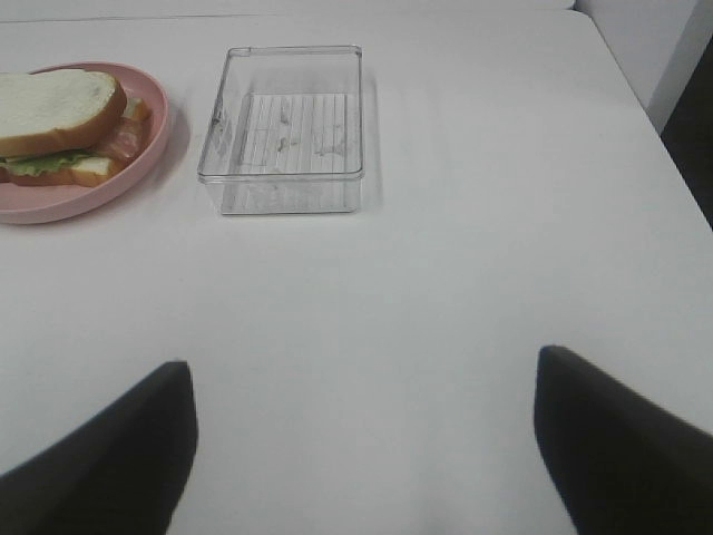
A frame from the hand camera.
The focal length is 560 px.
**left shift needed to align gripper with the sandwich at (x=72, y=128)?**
Yep

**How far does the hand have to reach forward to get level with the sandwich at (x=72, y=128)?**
The sandwich at (x=72, y=128): 38 cm.

